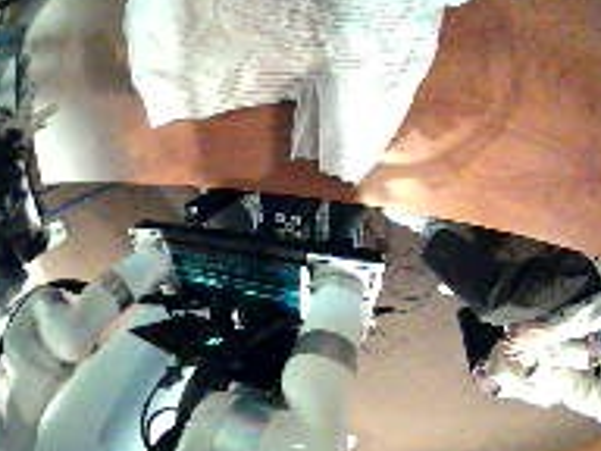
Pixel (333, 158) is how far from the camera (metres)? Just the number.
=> 0.270
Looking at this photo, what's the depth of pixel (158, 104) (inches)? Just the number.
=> 11.8
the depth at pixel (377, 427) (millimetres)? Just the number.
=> 1874
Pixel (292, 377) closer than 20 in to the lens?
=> Yes.
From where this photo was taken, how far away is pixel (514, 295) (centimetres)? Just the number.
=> 42.2
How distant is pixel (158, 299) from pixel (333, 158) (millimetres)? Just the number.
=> 550
